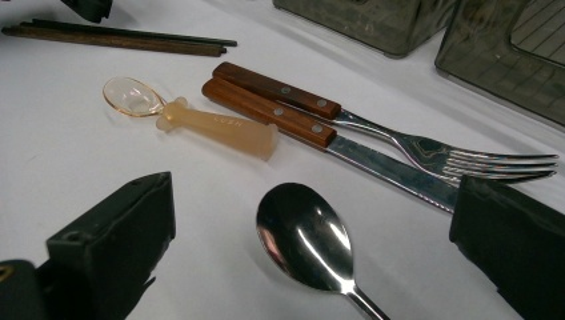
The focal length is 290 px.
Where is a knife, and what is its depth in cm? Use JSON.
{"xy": [313, 131], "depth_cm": 16.4}
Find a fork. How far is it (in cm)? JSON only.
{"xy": [372, 126], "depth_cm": 16.8}
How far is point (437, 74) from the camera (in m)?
0.195
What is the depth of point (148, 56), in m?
0.249
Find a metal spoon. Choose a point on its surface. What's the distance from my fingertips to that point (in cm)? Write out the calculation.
Where the fingertips would meet: at (305, 176), depth ≈ 11.2 cm
Metal spoon: at (307, 242), depth ≈ 12.0 cm
Forward = object depth - fingertip depth = 12.0 - 11.2 = 0.8 cm
Right of the fingertips ≈ 0.1 cm
Down from the fingertips ≈ 2.7 cm
Total distance = √(forward² + right² + down²) = √(0.8² + 0.1² + 2.7²) = 2.8 cm
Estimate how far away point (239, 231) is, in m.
0.140
